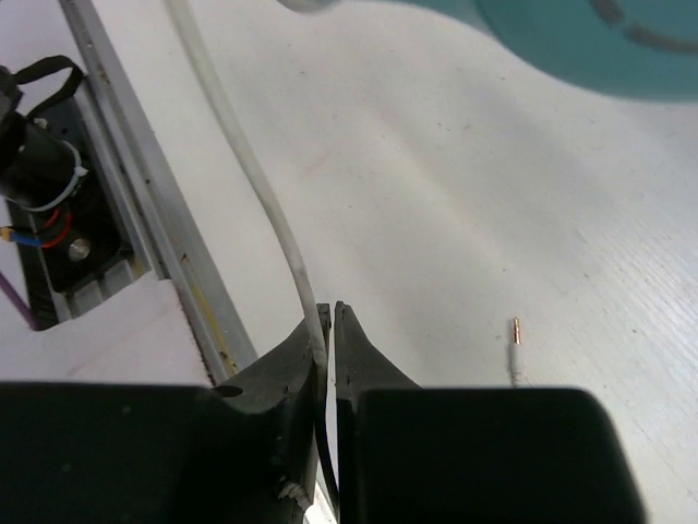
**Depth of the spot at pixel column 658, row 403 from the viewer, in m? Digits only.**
0.219

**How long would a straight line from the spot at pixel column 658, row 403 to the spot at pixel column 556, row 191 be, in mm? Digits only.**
130

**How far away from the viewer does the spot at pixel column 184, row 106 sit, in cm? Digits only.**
36.7

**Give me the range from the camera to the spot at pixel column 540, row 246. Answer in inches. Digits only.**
10.1

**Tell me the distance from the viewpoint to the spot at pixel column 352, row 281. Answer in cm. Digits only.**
28.1

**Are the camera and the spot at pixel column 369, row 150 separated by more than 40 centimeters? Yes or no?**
No

